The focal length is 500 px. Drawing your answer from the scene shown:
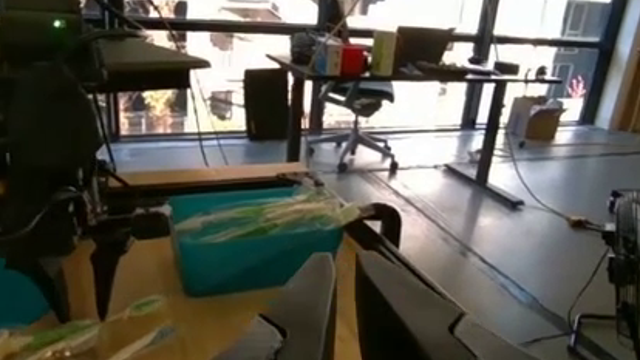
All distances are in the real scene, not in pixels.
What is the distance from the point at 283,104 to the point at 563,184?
203.4 centimetres

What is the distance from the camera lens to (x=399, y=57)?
2558 mm

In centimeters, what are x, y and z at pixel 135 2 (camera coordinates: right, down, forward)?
(-121.8, -117.0, 325.7)

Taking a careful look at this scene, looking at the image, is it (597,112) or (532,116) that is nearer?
(532,116)

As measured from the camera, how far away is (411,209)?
9.651ft

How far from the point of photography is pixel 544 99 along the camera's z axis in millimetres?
4408

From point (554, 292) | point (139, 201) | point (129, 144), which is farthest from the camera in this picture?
point (129, 144)

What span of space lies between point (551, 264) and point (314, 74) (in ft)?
4.79

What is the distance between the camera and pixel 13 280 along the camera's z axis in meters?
0.51

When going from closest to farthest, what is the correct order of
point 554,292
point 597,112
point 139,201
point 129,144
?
point 139,201 → point 554,292 → point 129,144 → point 597,112

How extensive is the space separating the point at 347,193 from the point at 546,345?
1.51 metres

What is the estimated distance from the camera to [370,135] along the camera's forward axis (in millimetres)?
3997

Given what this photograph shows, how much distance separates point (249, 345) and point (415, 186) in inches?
129.67

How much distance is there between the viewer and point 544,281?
7.510 feet

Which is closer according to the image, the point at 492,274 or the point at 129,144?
the point at 492,274

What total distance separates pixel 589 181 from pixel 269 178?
11.414 ft

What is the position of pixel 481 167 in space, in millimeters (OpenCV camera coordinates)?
(1063, -81, 3347)

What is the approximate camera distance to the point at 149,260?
57.4 centimetres

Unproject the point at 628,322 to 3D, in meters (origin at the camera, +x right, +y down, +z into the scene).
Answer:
(0.971, 0.449, 1.599)

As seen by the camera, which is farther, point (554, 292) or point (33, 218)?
point (554, 292)

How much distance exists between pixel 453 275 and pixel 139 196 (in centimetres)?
183.7

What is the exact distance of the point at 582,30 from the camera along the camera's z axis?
15.349ft

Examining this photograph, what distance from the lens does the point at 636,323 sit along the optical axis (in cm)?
156.8
